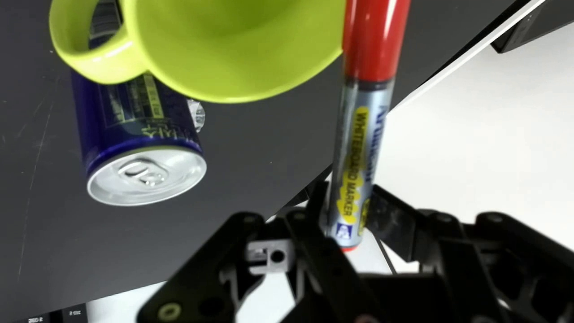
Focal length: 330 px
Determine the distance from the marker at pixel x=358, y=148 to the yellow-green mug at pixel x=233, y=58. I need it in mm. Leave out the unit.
73

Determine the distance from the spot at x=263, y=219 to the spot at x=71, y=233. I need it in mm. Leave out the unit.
396

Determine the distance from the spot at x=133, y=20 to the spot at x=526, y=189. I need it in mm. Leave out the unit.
1192

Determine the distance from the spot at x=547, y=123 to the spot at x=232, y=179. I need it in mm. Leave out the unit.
1049

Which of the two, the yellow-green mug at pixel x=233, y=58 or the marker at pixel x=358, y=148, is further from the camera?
yellow-green mug

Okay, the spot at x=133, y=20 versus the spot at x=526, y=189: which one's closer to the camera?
spot at x=133, y=20

